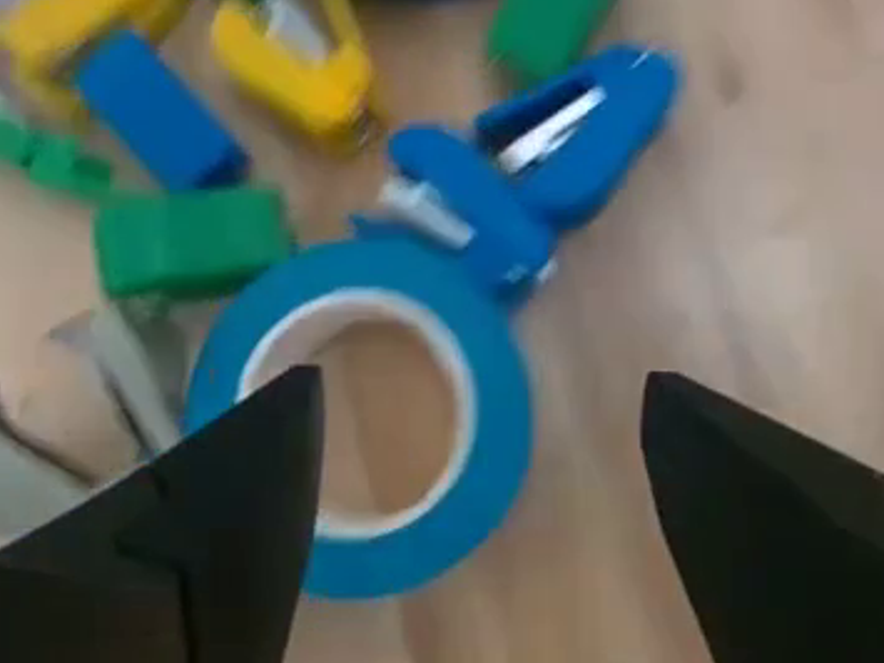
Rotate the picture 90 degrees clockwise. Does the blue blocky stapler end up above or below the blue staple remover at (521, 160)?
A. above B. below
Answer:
A
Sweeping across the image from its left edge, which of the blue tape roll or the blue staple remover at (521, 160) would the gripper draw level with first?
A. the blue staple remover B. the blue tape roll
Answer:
B
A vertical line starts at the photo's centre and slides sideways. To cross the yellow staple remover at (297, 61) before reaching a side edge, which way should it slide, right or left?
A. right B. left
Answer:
B
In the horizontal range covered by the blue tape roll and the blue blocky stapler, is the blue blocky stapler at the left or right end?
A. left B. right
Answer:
A
